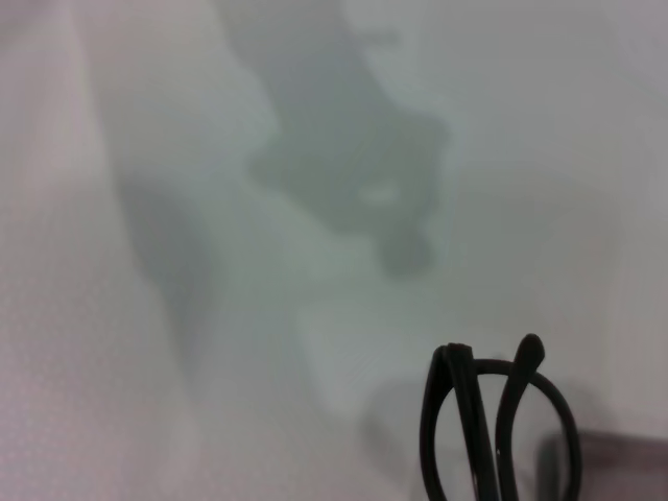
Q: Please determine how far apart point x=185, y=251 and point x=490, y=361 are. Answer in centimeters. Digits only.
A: 12.7
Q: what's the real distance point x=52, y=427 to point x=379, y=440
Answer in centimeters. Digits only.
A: 11.0
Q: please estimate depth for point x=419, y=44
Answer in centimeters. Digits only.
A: 30.2
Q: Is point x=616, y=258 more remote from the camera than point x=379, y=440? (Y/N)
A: Y
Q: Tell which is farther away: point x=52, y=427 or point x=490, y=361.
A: point x=490, y=361
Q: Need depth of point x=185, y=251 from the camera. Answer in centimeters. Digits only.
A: 23.6
